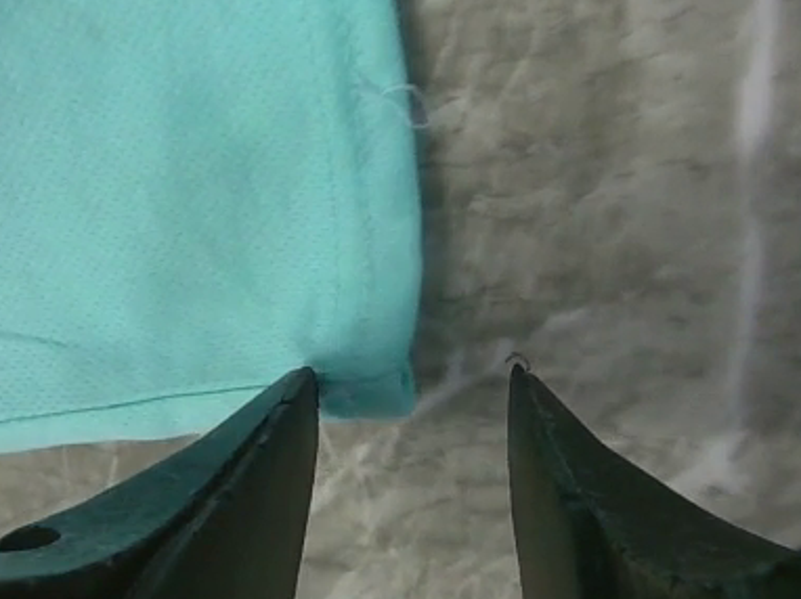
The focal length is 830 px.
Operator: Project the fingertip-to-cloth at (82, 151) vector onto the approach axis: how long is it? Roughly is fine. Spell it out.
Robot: twenty-eight millimetres
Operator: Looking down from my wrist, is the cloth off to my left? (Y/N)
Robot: Y
